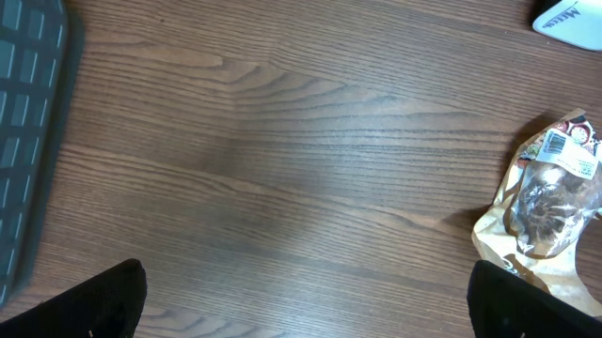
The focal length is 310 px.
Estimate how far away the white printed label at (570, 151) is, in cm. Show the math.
Physical size: about 3.0 cm
Opposite edges: (564, 168), (575, 141)
Size in pixels = sqrt((575 - 564)^2 + (168 - 141)^2) = 29 px
Depth = focal length * physical size / size in pixels = 310 * 3.0 / 29 = 32.1 cm
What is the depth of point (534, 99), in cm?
32.8
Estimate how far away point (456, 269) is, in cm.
34.2
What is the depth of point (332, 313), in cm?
34.5
